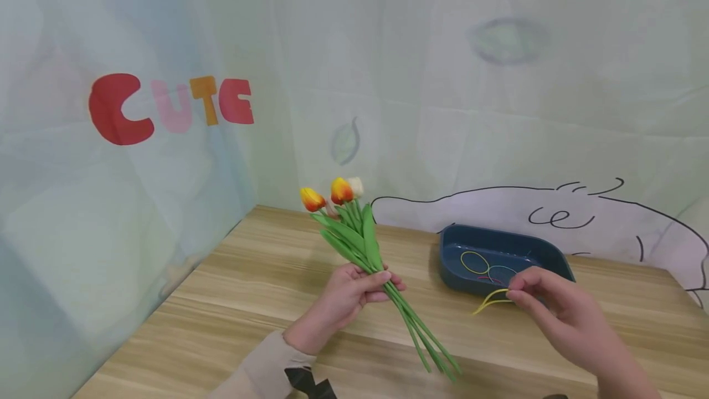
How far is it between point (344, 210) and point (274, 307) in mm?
252

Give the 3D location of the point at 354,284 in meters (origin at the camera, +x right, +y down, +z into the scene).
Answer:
(-0.014, 0.119, 0.342)

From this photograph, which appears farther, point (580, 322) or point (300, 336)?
point (300, 336)

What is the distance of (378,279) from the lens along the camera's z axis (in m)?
0.357

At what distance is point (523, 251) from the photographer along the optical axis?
0.616 meters

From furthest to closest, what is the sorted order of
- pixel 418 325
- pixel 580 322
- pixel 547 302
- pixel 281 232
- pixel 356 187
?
1. pixel 281 232
2. pixel 356 187
3. pixel 418 325
4. pixel 547 302
5. pixel 580 322

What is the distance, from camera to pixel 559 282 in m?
0.268

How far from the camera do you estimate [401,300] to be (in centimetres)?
36.2

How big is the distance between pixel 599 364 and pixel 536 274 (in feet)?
0.303

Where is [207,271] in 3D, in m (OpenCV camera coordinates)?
(-0.313, 0.158, 0.535)

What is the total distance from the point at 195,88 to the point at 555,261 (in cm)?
76.3

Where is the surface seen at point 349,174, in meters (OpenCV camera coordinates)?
(-0.036, -0.064, 0.618)

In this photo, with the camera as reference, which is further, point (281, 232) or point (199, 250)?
point (281, 232)

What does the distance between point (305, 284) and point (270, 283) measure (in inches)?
2.63

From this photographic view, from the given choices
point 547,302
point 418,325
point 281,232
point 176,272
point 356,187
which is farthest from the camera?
point 281,232

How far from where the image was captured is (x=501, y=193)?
1.900 feet

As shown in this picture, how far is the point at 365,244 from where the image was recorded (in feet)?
1.231

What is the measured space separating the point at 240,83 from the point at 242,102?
0.136 feet

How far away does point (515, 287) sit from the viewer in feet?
0.941

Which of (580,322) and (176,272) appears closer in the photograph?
(580,322)

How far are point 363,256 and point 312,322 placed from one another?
0.359ft

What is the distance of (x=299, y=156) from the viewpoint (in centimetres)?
61.4

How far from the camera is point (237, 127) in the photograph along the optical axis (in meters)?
0.584
